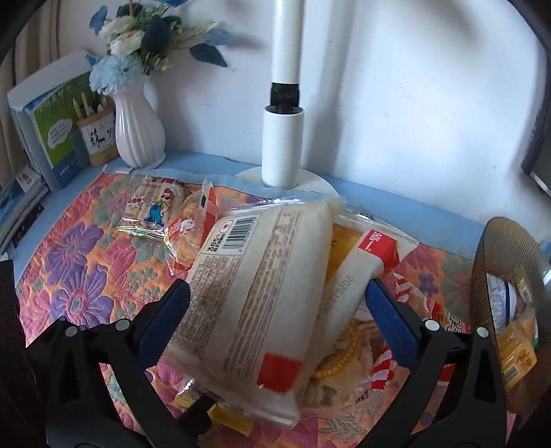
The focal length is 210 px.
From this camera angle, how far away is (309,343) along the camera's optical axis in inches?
3.37

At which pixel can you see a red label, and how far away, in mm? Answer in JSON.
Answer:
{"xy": [378, 246], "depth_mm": 117}

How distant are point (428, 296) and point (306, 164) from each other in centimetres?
25.4

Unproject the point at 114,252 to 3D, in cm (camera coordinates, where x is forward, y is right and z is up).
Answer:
(19.5, -19.1, -3.7)

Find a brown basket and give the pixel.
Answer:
(482, 276)

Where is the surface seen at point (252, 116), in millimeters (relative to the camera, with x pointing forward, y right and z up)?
(290, -36, 156)

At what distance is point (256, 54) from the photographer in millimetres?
218

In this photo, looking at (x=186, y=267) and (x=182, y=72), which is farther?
(x=182, y=72)

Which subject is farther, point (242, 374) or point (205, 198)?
point (205, 198)

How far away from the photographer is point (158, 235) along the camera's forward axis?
0.202 meters

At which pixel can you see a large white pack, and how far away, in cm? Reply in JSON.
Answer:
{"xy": [262, 293], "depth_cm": 10.3}

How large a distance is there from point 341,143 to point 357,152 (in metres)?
0.027

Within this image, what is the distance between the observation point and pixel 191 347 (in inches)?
3.57

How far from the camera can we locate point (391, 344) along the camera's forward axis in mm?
69

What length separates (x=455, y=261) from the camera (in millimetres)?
200

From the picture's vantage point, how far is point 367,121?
0.802 feet

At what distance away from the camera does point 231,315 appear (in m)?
0.098

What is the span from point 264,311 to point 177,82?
360mm

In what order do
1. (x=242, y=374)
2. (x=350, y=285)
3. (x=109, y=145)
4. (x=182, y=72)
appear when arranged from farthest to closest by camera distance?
(x=109, y=145)
(x=182, y=72)
(x=350, y=285)
(x=242, y=374)

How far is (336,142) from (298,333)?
10.47 inches
